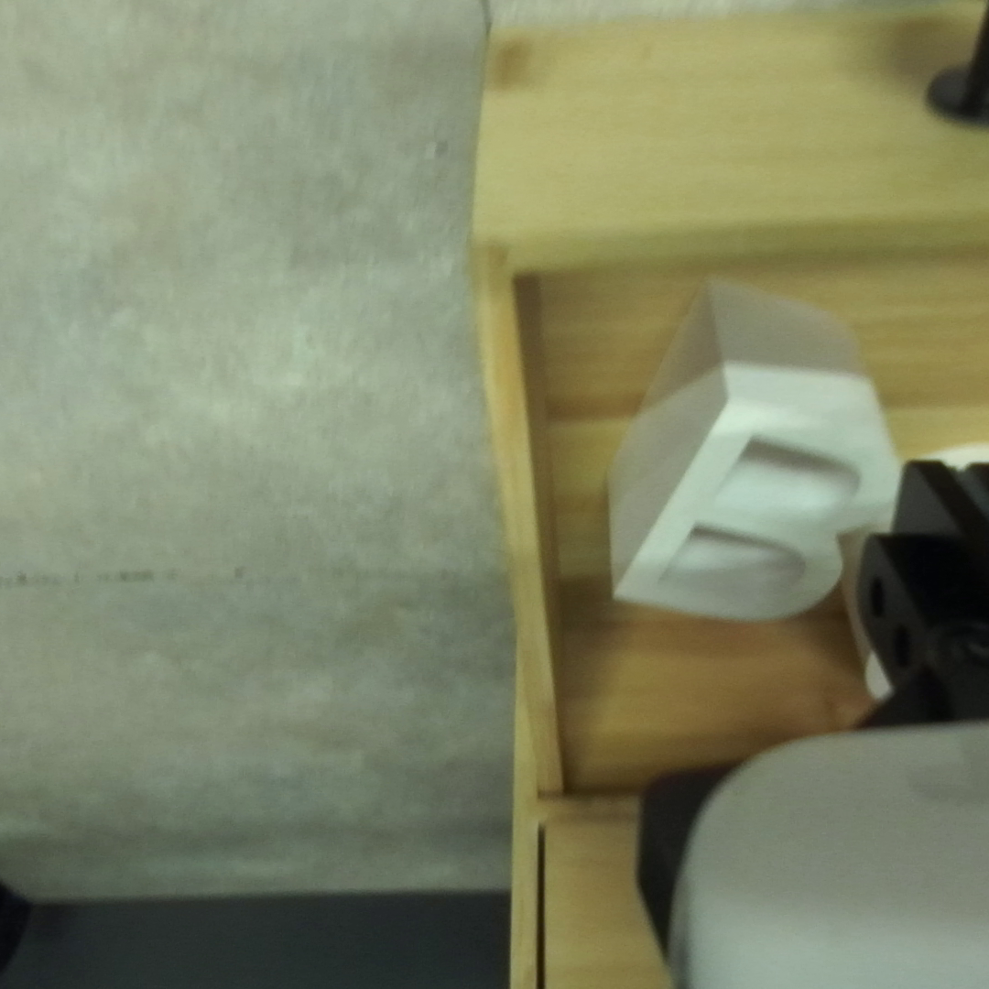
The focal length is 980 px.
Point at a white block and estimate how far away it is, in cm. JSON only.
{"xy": [771, 393], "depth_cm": 19.1}
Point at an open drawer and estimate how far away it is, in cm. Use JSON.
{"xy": [520, 549], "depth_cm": 18.0}
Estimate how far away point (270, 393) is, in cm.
25.0
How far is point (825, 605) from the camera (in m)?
0.295
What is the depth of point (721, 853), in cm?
7.5
